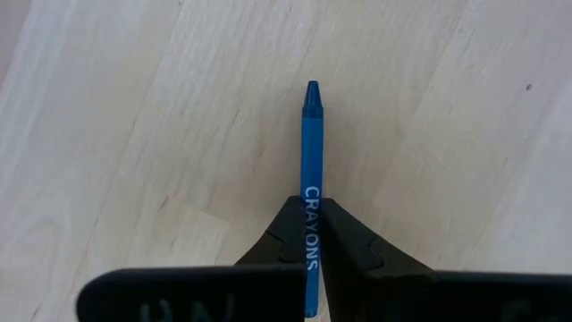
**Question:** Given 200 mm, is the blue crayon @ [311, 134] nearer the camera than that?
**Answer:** Yep.

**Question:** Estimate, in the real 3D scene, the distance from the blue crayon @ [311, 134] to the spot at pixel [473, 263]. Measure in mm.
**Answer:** 84 mm.

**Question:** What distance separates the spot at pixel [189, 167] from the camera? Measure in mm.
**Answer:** 106 mm.

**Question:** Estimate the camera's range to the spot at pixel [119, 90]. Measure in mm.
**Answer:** 102 mm.

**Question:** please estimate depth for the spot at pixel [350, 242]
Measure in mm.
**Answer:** 70 mm.

